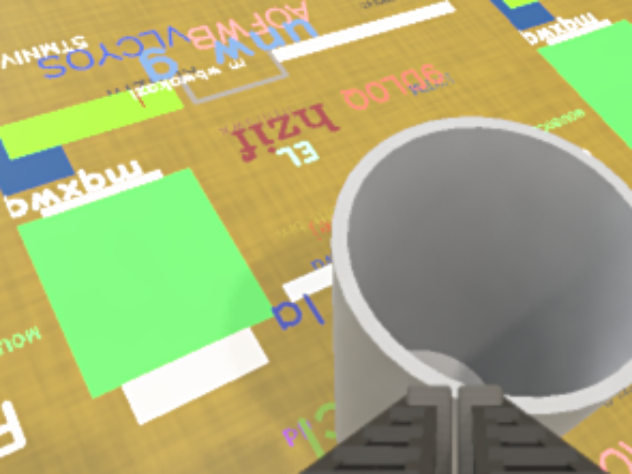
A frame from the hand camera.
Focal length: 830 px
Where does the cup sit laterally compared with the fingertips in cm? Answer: right: 1.0
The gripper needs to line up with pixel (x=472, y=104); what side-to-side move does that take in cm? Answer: right: 0.7
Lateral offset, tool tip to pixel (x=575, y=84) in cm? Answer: right: 4.9
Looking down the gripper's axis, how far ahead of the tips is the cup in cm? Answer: 9.4
